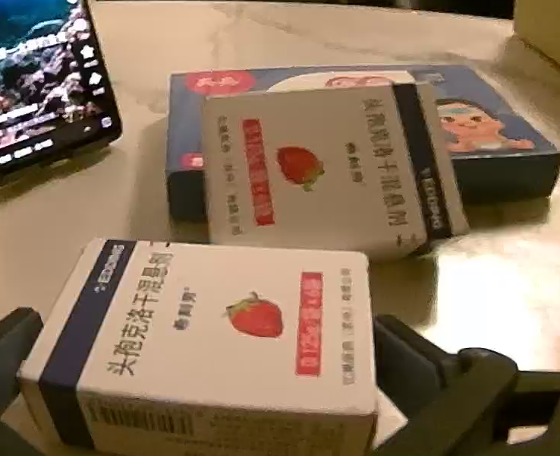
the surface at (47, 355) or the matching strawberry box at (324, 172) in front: surface at (47, 355)
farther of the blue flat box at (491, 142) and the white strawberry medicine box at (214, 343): blue flat box
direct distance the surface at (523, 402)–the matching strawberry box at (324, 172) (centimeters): 10.6
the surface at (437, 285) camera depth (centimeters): 19.5
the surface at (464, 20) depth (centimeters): 46.1
